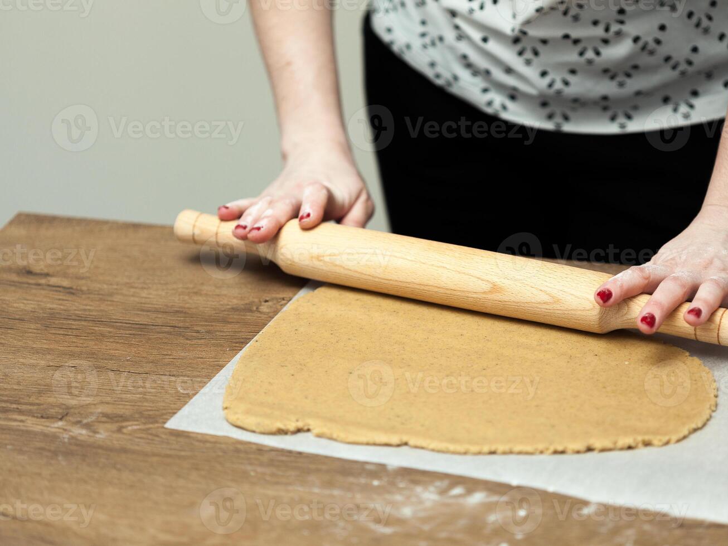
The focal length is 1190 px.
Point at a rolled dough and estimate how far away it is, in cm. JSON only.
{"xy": [461, 380], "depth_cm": 79.8}
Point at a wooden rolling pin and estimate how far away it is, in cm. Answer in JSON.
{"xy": [452, 275], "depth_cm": 86.6}
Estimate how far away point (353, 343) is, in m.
0.844
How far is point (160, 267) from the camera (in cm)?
98.2
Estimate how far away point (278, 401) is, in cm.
78.3
